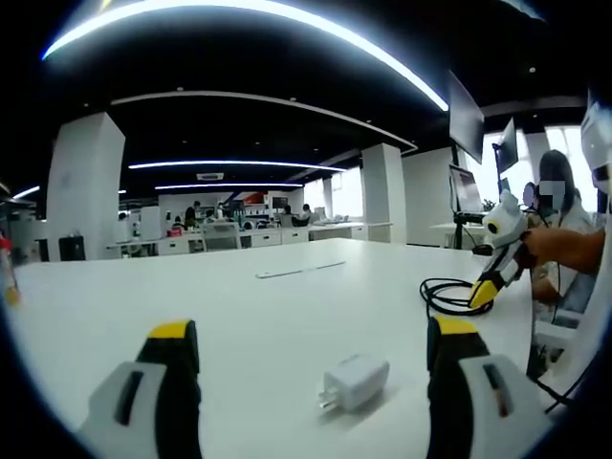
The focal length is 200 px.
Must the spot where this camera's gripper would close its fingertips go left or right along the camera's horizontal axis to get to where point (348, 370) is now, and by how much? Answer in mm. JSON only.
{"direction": "right", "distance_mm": 33}

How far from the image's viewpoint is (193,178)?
5.377 metres

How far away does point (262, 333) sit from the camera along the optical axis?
9.97 inches

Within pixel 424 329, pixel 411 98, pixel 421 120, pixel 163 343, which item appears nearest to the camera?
pixel 163 343

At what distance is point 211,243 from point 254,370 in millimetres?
2123

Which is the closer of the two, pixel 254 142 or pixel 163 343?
pixel 163 343

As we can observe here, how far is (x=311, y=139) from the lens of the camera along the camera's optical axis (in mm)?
4255

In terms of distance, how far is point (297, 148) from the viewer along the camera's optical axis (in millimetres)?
4747

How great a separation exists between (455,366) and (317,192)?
6.356 metres

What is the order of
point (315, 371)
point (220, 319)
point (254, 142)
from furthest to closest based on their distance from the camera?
point (254, 142), point (220, 319), point (315, 371)

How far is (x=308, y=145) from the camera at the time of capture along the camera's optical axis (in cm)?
462.5

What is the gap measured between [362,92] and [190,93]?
2524 mm

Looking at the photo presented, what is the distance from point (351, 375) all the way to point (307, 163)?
5.881 meters

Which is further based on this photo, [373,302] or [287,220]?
[287,220]

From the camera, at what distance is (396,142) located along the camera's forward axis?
14.486 feet

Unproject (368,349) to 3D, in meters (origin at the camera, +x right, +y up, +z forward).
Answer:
(0.070, -0.144, 0.203)

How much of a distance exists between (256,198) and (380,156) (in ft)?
12.394

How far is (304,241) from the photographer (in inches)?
111.66

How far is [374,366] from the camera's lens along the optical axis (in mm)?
127

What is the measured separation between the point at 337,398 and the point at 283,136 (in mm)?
4459

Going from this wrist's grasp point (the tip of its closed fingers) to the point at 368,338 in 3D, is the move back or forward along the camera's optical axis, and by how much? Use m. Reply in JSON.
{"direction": "forward", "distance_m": 0.105}

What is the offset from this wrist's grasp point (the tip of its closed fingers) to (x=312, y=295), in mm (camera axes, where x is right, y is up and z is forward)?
(7, -85, 269)

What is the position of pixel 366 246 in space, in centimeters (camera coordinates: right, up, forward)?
(28.3, -8.7, 98.1)

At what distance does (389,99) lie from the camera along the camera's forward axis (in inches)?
106.33

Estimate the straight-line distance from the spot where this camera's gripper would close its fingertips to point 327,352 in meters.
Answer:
0.129

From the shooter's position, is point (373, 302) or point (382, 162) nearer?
point (373, 302)

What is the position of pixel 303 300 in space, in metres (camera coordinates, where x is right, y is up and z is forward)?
(-0.012, -0.138, 0.372)
